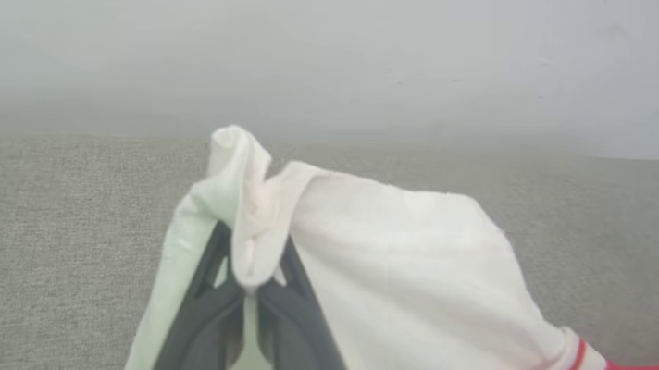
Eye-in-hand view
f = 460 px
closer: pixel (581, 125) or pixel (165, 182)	Pixel (165, 182)
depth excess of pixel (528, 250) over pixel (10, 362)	162 millimeters
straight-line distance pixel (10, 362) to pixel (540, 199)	373 millimeters
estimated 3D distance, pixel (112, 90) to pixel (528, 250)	373 millimeters
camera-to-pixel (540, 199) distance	386 millimeters
